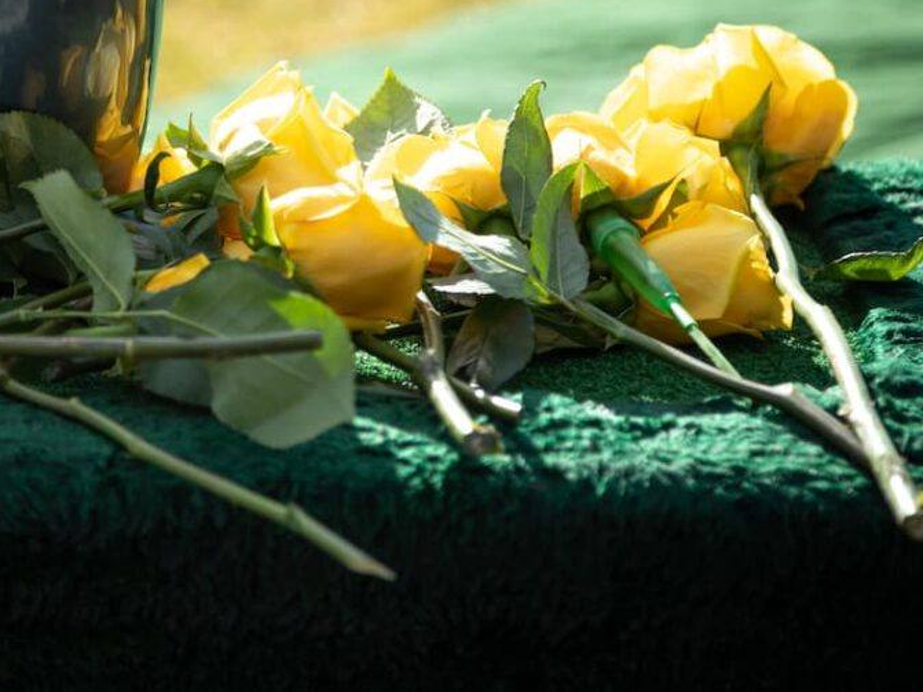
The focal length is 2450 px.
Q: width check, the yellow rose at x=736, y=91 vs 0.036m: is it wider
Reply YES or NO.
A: YES
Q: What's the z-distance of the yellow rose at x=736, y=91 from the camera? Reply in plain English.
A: The yellow rose at x=736, y=91 sits about 1.169m away.
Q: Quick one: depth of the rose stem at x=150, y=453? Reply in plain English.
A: It's 0.912m away.
